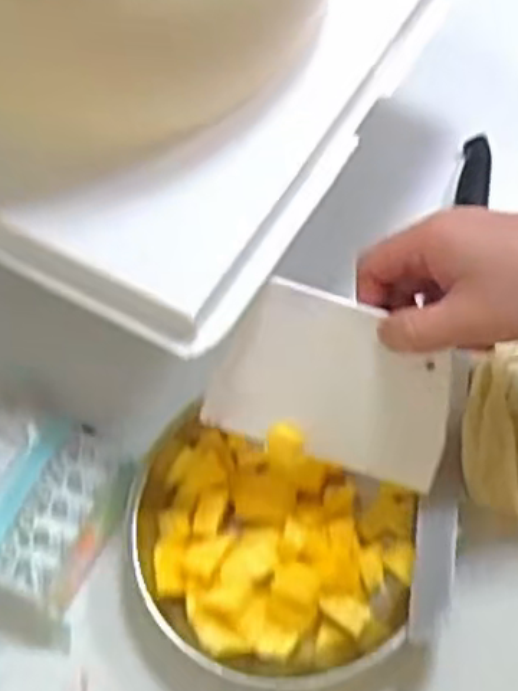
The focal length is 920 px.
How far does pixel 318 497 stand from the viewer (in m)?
0.57

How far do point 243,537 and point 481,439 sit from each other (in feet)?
0.50

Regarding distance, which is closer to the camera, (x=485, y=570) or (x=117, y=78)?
(x=117, y=78)

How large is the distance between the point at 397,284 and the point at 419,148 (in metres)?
0.22

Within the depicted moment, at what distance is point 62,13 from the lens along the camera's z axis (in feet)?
1.44

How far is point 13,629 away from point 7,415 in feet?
0.41

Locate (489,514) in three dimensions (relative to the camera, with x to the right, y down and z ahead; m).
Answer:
(0.139, 0.102, 0.544)

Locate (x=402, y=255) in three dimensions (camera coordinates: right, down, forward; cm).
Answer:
(7.5, -4.7, 47.5)

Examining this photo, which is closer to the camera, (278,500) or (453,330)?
(453,330)

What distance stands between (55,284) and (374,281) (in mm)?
166

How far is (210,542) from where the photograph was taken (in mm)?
549

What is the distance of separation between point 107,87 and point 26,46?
0.04 metres

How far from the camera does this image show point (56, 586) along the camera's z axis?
1.797 ft

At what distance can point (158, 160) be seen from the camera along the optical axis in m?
0.52

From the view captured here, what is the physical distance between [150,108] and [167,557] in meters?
0.25

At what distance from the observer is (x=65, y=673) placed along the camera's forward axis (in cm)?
54.5

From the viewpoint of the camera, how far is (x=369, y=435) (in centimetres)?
51.1

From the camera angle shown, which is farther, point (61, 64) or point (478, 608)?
point (478, 608)

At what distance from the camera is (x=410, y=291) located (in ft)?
1.64

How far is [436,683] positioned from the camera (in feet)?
1.68

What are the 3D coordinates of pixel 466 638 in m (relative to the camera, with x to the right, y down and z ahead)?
(0.119, 0.168, 0.521)
